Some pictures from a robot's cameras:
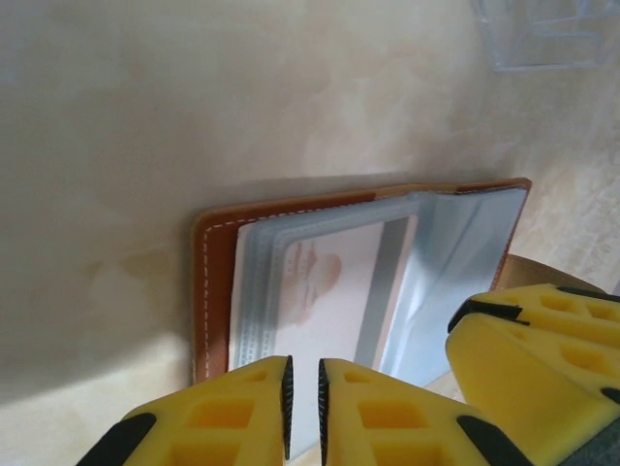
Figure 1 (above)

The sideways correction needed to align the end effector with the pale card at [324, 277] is 5 mm to the right.
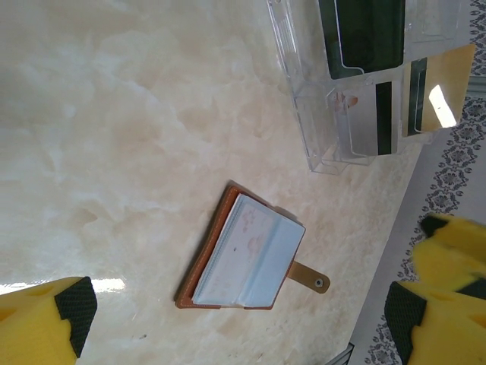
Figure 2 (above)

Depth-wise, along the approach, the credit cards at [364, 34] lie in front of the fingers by 184 mm.
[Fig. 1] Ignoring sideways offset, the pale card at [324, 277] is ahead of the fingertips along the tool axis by 29 mm.
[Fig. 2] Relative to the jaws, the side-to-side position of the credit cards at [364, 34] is 94 mm to the right.
